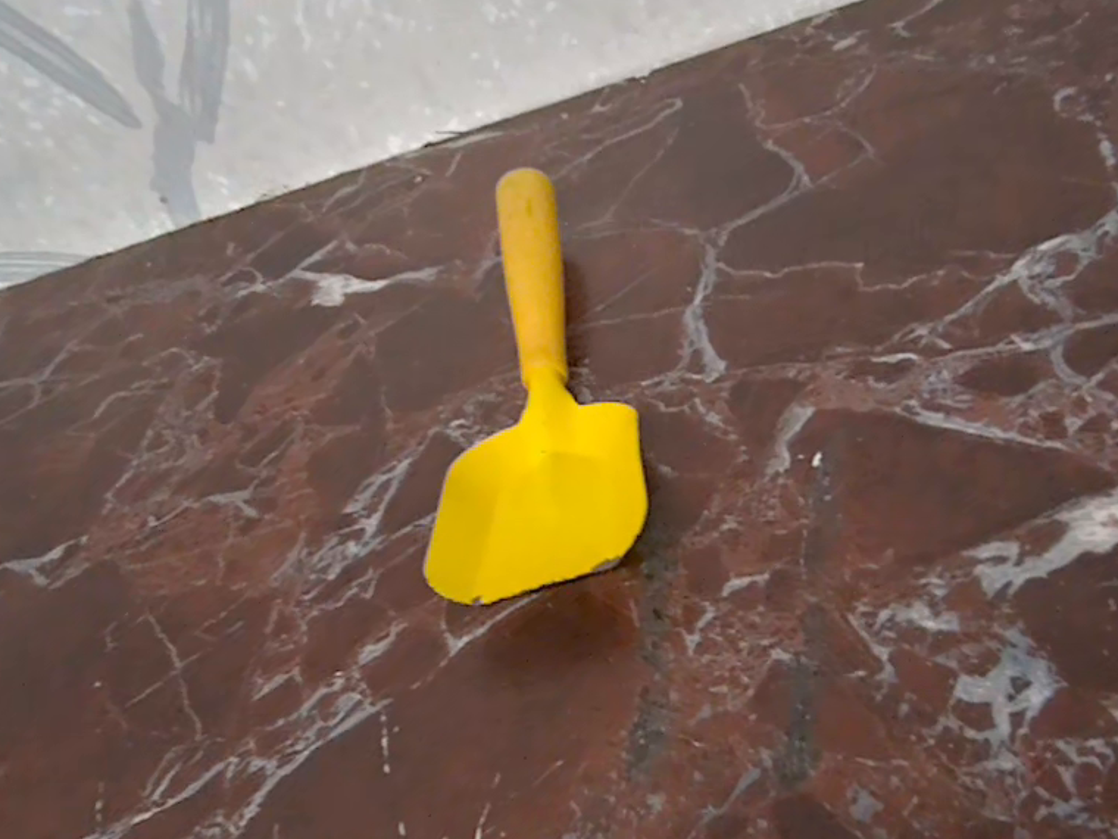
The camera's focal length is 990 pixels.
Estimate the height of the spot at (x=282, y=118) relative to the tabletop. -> It's 1.8 centimetres up.
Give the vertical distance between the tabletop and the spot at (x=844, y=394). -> It's 0.0 centimetres up.
